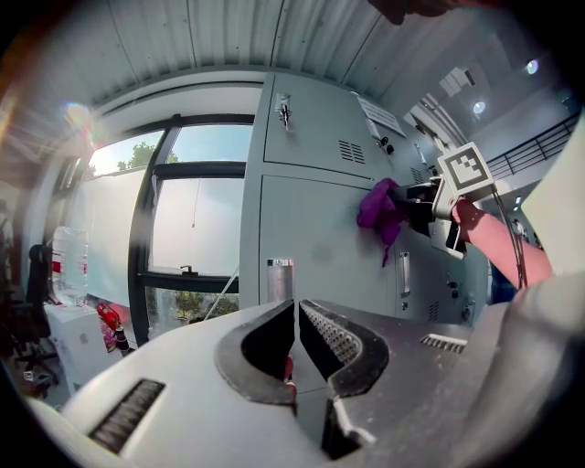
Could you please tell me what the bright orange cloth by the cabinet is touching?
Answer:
The cloth by the cabinet is actually purple, not orange, and it is touching the cabinet's grey surface.
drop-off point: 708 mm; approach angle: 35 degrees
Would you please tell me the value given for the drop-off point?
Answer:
The drop-off point is given as 708 mm.
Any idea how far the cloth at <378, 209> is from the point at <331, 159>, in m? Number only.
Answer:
0.15
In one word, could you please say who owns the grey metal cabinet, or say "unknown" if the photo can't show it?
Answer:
Unknown
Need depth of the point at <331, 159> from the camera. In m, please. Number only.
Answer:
0.28
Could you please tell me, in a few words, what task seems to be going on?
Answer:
Wiping a grey cabinet
